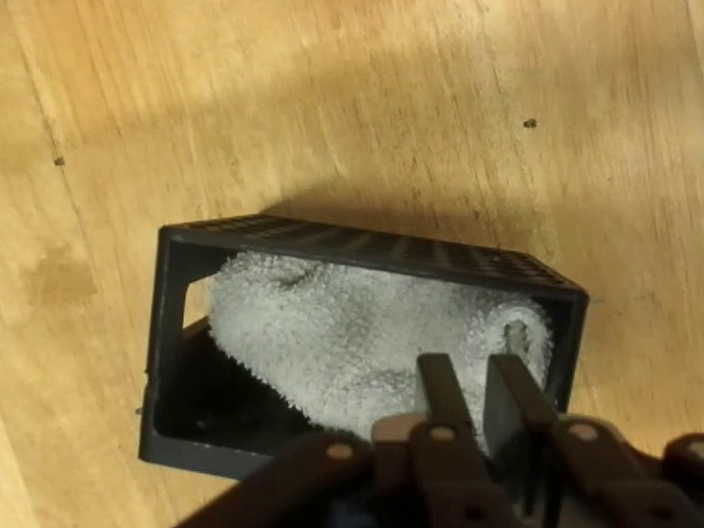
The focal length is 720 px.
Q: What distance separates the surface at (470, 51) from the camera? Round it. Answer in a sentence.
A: As far as I can tell, the surface at (470, 51) is 34 cm from the camera.
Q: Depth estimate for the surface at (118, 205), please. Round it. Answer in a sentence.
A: From the viewpoint of this photo, the surface at (118, 205) is 37 cm away.
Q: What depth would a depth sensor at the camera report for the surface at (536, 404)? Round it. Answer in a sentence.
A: The surface at (536, 404) has a depth from the camera of 14 cm.
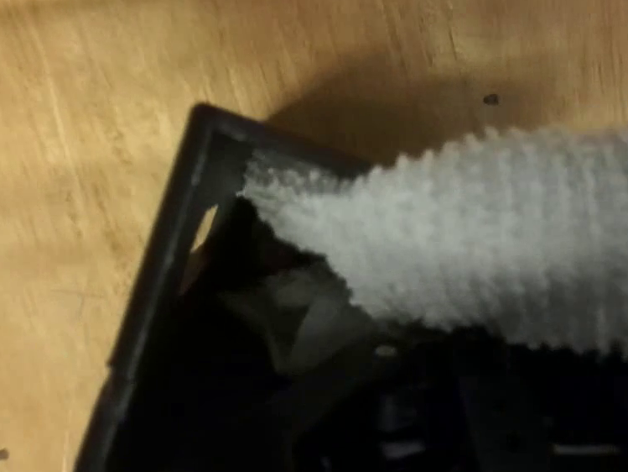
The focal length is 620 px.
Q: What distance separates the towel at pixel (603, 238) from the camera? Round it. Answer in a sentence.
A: As far as I can tell, the towel at pixel (603, 238) is 11 cm from the camera.
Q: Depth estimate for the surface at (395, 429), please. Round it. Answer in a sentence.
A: From the viewpoint of this photo, the surface at (395, 429) is 11 cm away.
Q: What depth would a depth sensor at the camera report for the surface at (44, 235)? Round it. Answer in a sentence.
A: The surface at (44, 235) has a depth from the camera of 25 cm.
